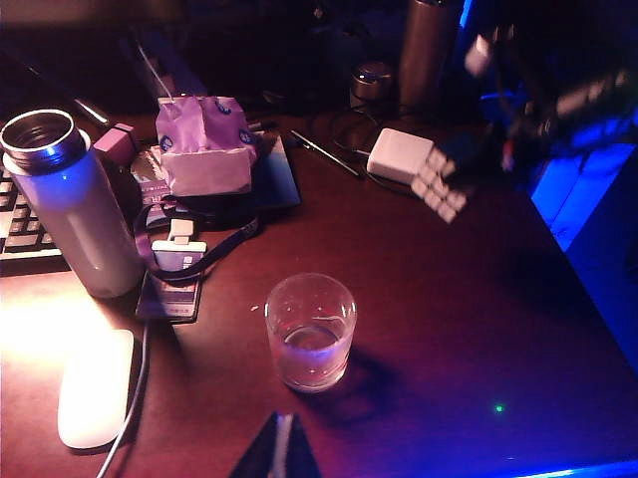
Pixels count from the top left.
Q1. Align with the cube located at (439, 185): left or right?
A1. right

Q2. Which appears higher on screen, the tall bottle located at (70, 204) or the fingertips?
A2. the tall bottle located at (70, 204)

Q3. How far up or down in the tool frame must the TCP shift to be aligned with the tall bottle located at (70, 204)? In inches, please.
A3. down 3.2 inches

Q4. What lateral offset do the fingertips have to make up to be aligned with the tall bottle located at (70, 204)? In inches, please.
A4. left 8.3 inches

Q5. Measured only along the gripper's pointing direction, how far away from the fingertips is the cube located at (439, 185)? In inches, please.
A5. approximately 14.1 inches

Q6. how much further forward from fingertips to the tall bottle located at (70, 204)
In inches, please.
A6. approximately 11.2 inches

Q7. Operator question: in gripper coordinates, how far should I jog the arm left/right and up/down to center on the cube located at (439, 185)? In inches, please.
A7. right 4.6 inches, down 3.6 inches

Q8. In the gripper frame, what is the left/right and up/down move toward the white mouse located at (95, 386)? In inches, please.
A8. left 8.1 inches, down 9.4 inches

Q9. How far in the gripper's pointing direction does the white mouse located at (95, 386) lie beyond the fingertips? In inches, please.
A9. approximately 9.1 inches

